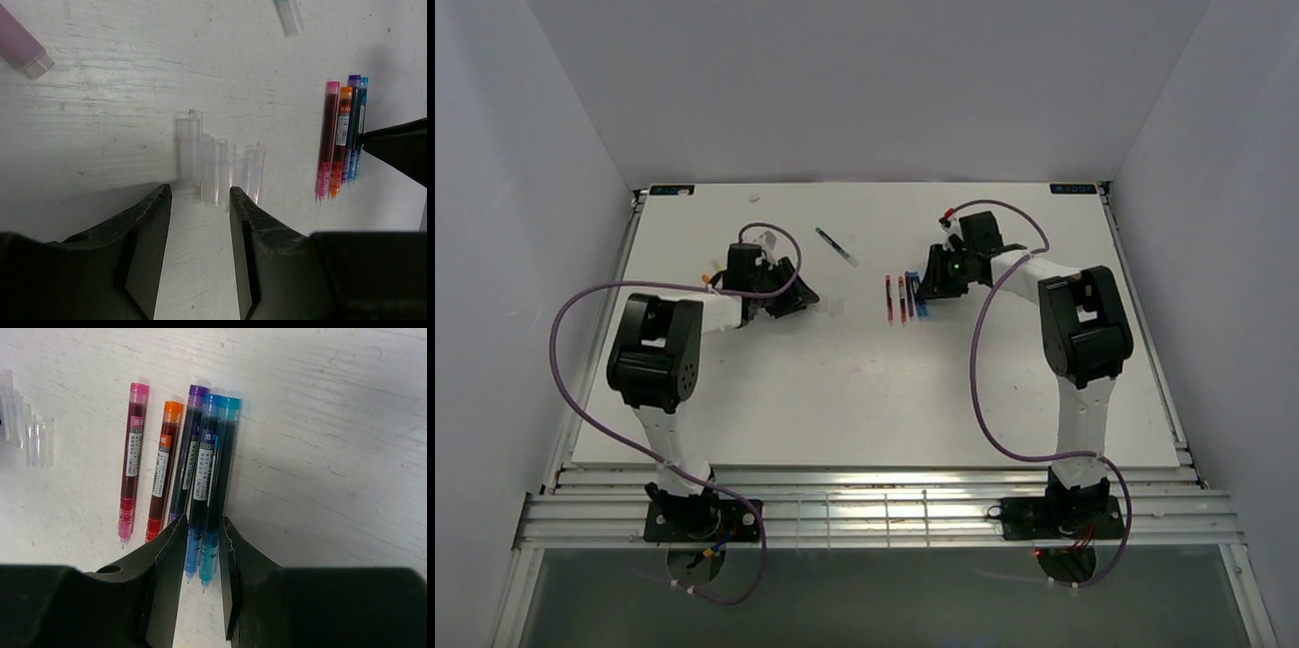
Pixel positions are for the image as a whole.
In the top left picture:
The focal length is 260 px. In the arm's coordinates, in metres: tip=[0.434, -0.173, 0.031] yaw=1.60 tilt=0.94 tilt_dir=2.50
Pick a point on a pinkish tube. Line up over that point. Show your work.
Pinkish tube: pixel (23, 43)
Going straight down, the gripper lands at: (184, 186)
Error right in the picture ≈ -0.074 m
Error up in the picture ≈ 0.070 m
Picture right, in the arm's axes = (cos(yaw), sin(yaw)) = (cos(1.60), sin(1.60)) = (-0.029, 1.000)
Picture up, in the arm's axes = (-sin(yaw), cos(yaw)) = (-1.000, -0.029)
Move = error right × picture right + error up × picture up = -0.074 × (-0.029, 1.000) + 0.070 × (-1.000, -0.029) = (-0.068, -0.076) m
Target = tip + move = (0.434, -0.173) + (-0.068, -0.076) = (0.366, -0.249) m
Distance to move = √((-0.068)² + (-0.076)²) = 0.102 m
Lined up already (within 0.02 m)? 0.102 ≥ 0.02, so no
